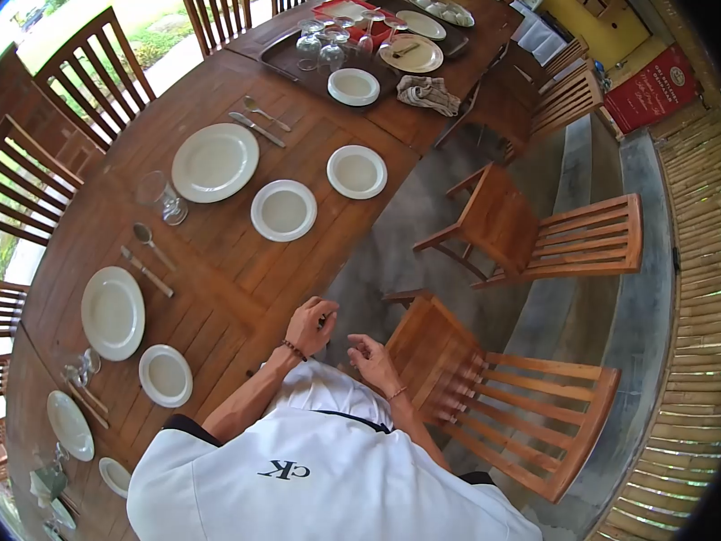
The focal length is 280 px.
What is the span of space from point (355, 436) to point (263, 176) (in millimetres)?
575

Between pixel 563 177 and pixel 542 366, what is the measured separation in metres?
1.920

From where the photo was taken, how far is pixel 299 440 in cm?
30.3

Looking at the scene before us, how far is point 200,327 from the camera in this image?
528mm

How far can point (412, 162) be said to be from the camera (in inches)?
27.85

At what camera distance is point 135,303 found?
46.7 cm

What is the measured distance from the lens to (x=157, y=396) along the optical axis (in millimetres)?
469

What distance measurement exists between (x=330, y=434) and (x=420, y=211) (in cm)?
133.1

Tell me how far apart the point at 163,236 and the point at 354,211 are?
464mm

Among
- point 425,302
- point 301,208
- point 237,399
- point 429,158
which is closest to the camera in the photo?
point 237,399

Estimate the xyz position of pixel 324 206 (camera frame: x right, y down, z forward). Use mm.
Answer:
(-82, -148, 631)

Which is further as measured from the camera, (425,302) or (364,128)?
(425,302)

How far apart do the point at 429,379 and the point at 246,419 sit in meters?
0.707

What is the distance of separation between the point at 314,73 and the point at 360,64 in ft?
0.511

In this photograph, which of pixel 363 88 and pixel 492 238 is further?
pixel 492 238

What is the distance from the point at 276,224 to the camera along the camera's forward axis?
0.591 m

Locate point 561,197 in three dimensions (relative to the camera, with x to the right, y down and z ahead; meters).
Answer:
(1.528, -0.534, 1.638)

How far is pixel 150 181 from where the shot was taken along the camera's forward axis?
0.511 meters

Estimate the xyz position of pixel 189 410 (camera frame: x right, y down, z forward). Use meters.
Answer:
(-0.385, 0.325, 0.487)

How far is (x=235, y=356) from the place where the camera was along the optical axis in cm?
53.6

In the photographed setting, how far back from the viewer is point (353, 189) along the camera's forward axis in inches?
25.08

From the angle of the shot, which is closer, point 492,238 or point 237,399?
point 237,399

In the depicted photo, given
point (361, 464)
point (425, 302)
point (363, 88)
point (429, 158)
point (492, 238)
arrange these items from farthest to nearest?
point (429, 158) → point (492, 238) → point (425, 302) → point (363, 88) → point (361, 464)
